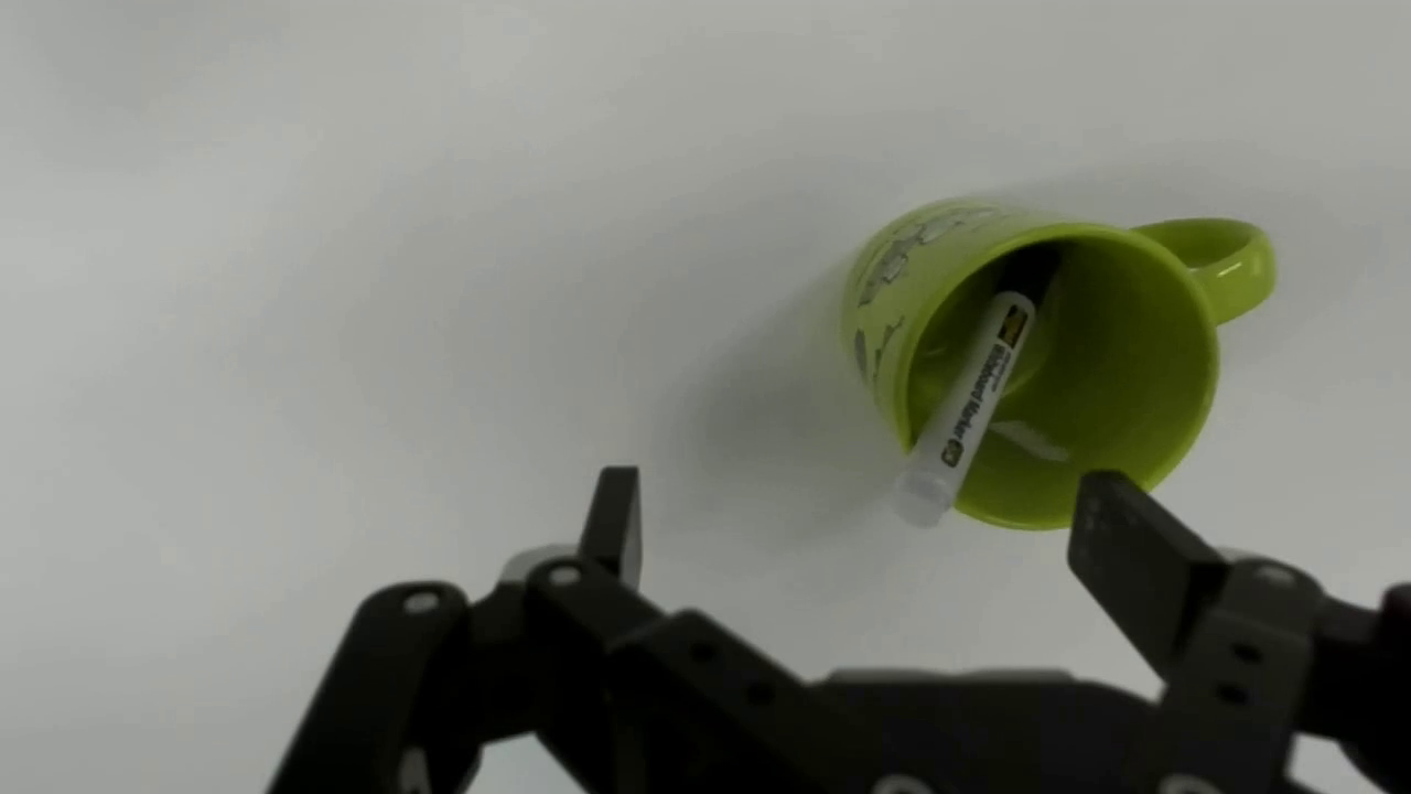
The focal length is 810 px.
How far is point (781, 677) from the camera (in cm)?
8.8
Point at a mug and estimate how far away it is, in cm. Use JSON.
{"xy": [1109, 389], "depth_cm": 25.4}
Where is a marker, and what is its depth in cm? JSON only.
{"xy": [948, 444], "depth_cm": 21.4}
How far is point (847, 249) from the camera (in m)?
0.31
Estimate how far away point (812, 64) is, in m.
0.29
